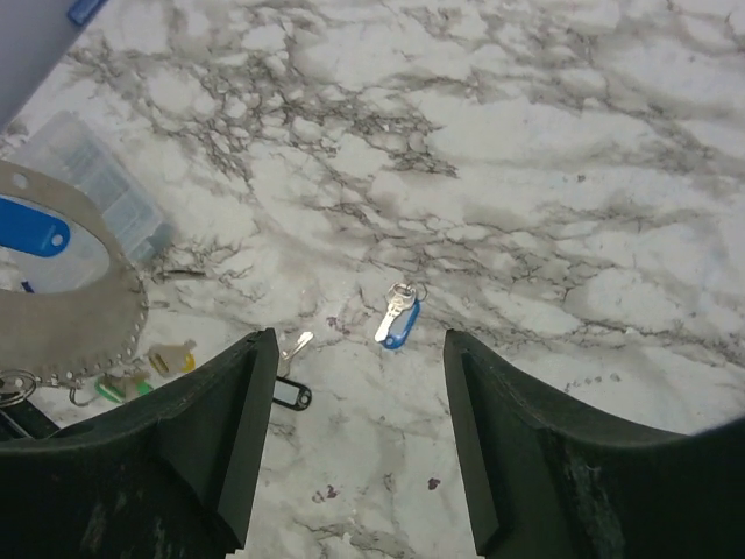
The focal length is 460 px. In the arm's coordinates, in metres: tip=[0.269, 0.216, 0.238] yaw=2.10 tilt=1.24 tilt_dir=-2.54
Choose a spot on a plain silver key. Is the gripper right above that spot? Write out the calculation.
Plain silver key: at (402, 296)
Going straight down, the gripper lands at: (431, 407)
Error right in the picture ≈ -0.019 m
Error up in the picture ≈ 0.092 m
Picture right, in the arm's axes = (cos(yaw), sin(yaw)) = (cos(2.10), sin(2.10)) = (-0.505, 0.863)
Picture up, in the arm's axes = (-sin(yaw), cos(yaw)) = (-0.863, -0.505)
Move = error right × picture right + error up × picture up = -0.019 × (-0.505, 0.863) + 0.092 × (-0.863, -0.505) = (-0.070, -0.063) m
Target = tip + move = (0.269, 0.216) + (-0.070, -0.063) = (0.199, 0.153) m
Length of the move = √((-0.070)² + (-0.063)²) = 0.094 m
Lined up (within 0.02 m)? 0.094 ≥ 0.02, so no
